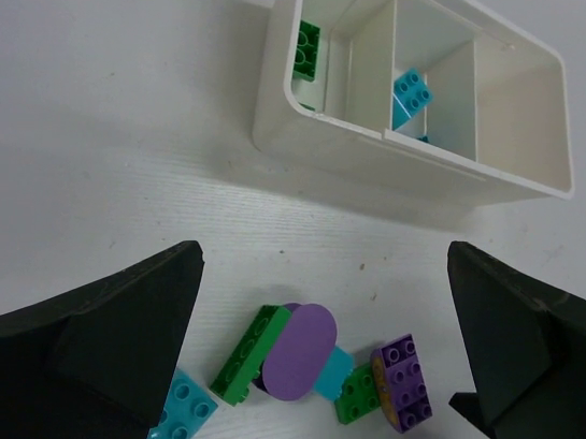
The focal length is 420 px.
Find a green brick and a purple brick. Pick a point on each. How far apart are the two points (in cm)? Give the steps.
Green brick: pixel (242, 367), depth ≈ 24.7 cm
Purple brick: pixel (398, 372), depth ≈ 30.4 cm
Gap across the image ≈ 10.2 cm
Depth gap = 30.4 - 24.7 = 5.7 cm
Straight-line distance = sqrt(gap across the image^2 + depth gap^2) = sqrt(10.2^2 + 5.7^2) = 11.7 cm
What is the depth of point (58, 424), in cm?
7.3
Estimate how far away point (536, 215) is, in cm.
47.5
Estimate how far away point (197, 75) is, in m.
0.298
